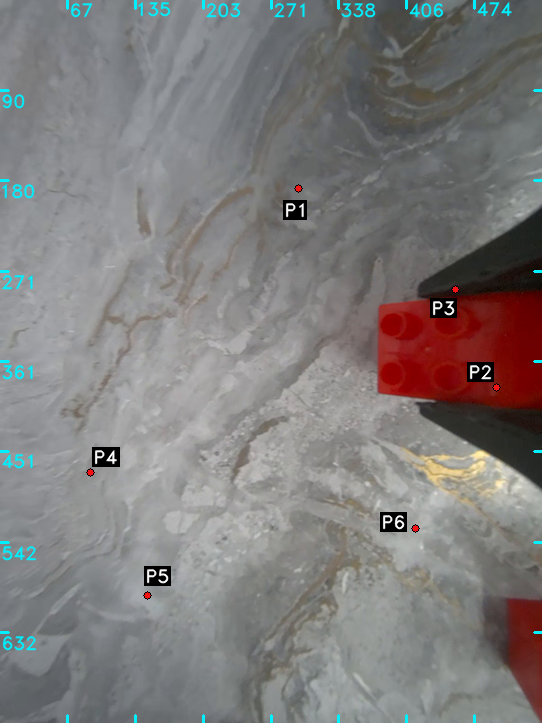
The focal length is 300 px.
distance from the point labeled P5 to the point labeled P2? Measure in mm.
about 174mm
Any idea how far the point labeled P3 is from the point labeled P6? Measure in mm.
about 107mm
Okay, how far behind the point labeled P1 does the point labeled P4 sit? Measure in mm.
about 24mm
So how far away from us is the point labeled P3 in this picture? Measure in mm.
about 80mm
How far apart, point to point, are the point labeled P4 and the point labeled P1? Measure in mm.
about 166mm
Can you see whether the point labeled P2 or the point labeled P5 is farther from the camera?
the point labeled P5
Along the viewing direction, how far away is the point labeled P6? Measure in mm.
about 136mm
